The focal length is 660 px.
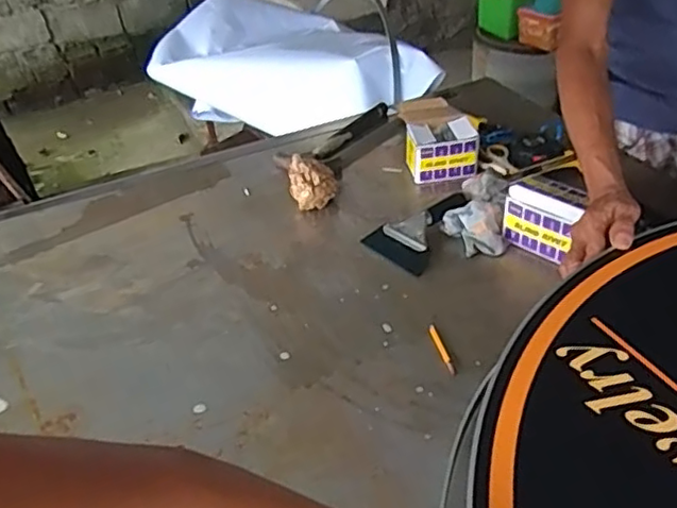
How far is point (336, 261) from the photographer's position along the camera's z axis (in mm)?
1023

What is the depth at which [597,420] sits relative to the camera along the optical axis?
0.56 metres

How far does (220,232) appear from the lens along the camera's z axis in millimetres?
1110

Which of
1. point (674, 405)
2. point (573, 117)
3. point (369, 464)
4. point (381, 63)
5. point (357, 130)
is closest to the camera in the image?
point (674, 405)

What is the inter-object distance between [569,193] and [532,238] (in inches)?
3.29

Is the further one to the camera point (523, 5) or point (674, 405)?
point (523, 5)

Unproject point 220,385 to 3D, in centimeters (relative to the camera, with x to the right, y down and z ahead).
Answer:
(-15.0, 16.7, 83.6)

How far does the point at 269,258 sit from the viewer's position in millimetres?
1037

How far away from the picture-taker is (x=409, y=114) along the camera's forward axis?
1.25m

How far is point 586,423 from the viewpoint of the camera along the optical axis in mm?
563

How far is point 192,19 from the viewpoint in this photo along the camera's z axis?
6.408 ft

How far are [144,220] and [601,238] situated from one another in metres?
0.75

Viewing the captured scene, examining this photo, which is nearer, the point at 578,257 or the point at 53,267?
the point at 578,257

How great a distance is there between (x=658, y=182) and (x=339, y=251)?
0.61 metres

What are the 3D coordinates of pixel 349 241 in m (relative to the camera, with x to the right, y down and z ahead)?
(0.017, -0.020, 1.064)

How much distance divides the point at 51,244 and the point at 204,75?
0.86 m

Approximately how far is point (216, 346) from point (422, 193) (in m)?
0.49

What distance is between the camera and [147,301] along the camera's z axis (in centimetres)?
98.6

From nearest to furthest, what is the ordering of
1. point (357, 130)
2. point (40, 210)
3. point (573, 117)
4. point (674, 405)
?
point (674, 405) → point (573, 117) → point (40, 210) → point (357, 130)

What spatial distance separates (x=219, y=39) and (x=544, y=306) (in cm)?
152.0

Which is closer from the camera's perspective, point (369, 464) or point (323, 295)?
point (369, 464)

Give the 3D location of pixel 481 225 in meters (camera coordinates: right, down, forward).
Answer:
(0.220, -0.043, 1.005)

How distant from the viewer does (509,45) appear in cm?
251.1
